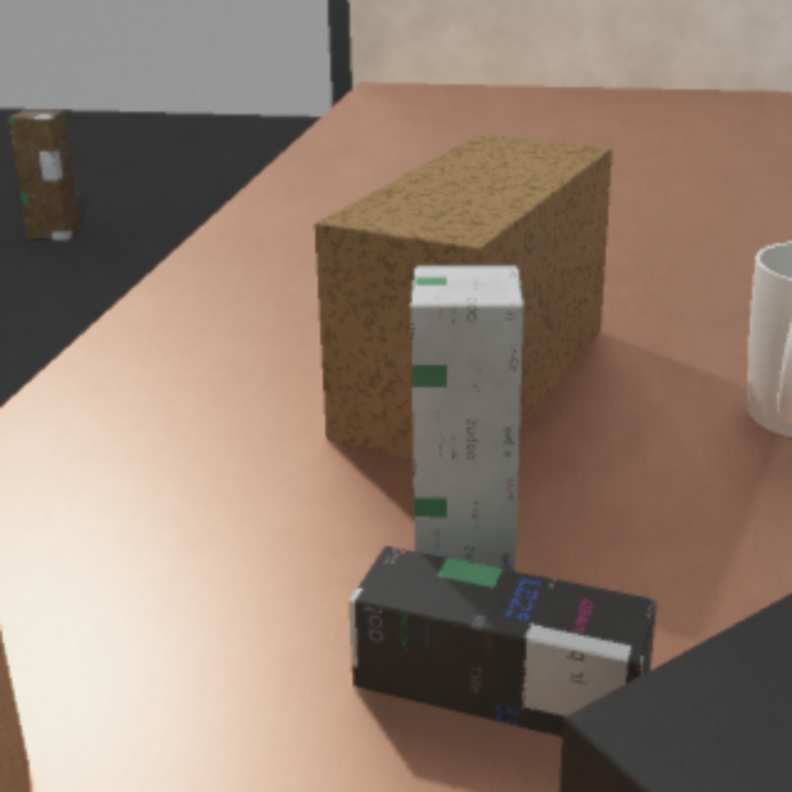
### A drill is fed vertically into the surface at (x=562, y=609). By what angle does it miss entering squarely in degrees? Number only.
0

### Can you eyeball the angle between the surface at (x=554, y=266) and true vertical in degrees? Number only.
0

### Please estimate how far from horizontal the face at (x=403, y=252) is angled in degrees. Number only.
89

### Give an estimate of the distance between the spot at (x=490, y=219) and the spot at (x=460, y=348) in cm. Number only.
16.9

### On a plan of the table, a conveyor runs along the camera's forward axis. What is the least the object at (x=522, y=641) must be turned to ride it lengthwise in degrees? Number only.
69

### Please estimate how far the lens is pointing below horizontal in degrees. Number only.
27

